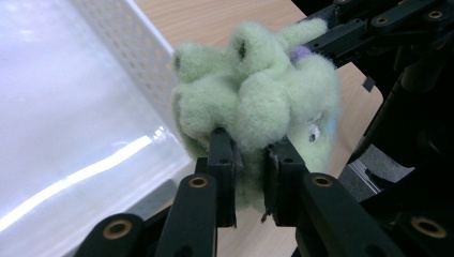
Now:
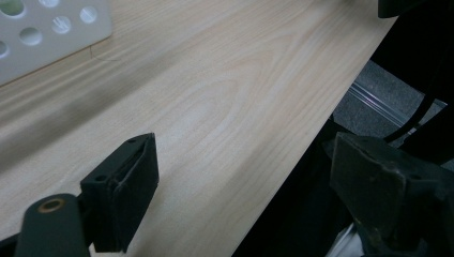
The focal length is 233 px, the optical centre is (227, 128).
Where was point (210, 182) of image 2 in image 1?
out of view
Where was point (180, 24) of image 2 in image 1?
hidden
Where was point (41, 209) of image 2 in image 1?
on the gripper
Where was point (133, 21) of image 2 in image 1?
hidden
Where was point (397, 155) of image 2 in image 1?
on the gripper
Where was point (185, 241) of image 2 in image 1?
out of view
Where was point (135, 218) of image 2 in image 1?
on the gripper
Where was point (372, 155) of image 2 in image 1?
on the gripper
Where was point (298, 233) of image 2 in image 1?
out of view
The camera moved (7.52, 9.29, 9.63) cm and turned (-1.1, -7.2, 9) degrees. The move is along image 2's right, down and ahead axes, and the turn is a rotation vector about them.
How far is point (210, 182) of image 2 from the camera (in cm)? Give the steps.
Match in image 1: out of view, so can't triangulate
Depth by eye: about 11.9 cm
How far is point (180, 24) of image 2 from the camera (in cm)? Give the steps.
Match in image 1: hidden, so can't triangulate
Depth by eye: about 17.1 cm
